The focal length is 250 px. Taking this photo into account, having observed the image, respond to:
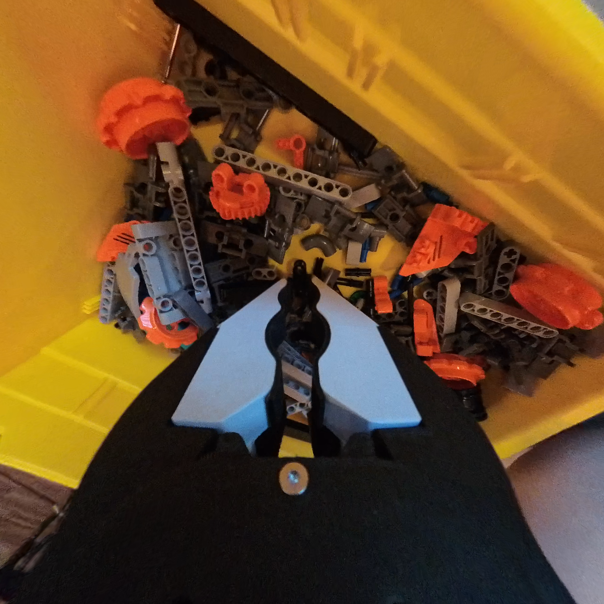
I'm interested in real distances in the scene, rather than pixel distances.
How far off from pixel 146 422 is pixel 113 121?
108 millimetres

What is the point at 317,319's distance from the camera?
0.341 feet

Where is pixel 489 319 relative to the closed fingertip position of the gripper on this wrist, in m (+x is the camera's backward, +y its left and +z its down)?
(0.009, -0.107, 0.024)

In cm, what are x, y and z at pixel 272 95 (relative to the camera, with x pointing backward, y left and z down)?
(-11.5, 1.3, -9.3)

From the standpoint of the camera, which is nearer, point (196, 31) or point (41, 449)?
point (196, 31)

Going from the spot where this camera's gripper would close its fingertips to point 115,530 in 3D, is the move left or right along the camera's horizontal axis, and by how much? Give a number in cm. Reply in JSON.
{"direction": "left", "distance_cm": 3.2}

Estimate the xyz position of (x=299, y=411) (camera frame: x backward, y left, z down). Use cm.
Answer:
(-17.4, 0.2, 7.5)

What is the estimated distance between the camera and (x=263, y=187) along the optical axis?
0.395ft

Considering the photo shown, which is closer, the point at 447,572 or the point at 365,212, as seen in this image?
the point at 447,572

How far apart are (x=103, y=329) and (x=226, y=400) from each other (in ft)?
0.527

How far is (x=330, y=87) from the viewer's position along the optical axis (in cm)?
9.0

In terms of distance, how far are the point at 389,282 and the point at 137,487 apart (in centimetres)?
15.1

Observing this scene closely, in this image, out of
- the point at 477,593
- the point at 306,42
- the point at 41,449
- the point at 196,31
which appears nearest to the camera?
the point at 477,593

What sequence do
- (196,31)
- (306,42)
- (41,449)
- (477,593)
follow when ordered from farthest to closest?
(41,449), (196,31), (306,42), (477,593)

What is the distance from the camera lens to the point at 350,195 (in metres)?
0.124

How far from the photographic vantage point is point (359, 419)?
2.54 inches

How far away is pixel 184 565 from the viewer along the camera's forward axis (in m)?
0.040

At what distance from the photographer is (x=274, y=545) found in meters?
0.042

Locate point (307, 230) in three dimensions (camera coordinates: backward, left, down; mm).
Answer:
(-149, -3, -42)

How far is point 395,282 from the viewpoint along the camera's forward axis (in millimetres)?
156

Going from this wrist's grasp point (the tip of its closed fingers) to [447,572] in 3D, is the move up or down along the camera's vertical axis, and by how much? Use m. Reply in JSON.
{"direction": "down", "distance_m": 0.056}

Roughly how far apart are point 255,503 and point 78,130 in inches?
5.65

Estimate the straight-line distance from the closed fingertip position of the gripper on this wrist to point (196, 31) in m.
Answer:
0.114

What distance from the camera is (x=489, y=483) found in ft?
0.173

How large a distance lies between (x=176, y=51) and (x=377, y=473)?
0.174 meters

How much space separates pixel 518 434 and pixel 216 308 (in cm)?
19.8
